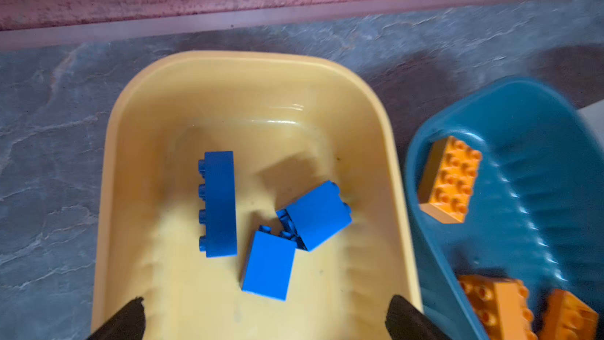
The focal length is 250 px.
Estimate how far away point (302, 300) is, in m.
0.186
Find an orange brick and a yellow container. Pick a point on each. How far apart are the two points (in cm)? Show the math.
Orange brick: at (449, 173), depth ≈ 20.3 cm
Yellow container: at (299, 118), depth ≈ 20.5 cm
Difference in the image plane ≈ 13.1 cm
Depth difference = 20.5 − 20.3 = 0.2 cm
Straight-line distance = √(difference in the image plane² + depth difference²) = √(13.1² + 0.2²) = 13.1 cm
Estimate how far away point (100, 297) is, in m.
0.111
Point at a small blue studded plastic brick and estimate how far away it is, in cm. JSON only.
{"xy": [216, 165], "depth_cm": 16.4}
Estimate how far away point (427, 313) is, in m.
0.185
